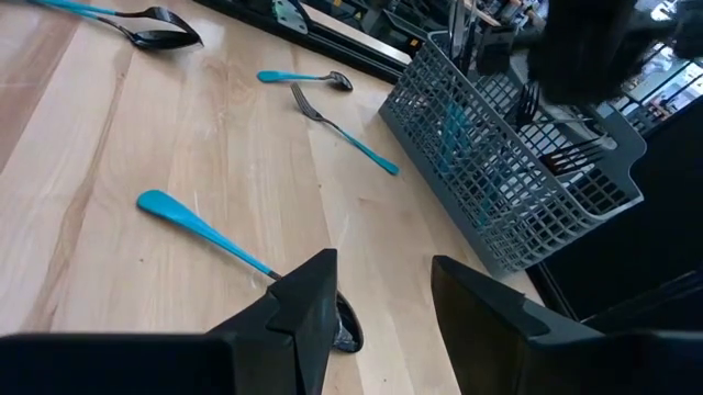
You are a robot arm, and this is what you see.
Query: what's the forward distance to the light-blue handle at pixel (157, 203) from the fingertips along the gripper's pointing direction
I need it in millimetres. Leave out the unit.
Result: 142
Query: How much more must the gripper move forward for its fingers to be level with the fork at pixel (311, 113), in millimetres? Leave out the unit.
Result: 358
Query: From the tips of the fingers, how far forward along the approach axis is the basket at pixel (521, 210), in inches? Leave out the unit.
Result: 10.7
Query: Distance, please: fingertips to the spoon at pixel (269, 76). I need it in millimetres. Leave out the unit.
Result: 397
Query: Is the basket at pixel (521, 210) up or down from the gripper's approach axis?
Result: down
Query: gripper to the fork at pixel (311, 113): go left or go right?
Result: left
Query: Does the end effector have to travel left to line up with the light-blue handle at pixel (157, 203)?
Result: Yes.
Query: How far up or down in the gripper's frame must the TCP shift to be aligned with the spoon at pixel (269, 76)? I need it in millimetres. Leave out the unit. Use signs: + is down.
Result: -43
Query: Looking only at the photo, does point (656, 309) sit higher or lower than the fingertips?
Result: Lower.
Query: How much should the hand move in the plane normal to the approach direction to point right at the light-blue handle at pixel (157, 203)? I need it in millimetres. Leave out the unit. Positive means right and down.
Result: -152, 37
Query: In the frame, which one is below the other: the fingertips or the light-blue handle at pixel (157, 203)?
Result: The fingertips.
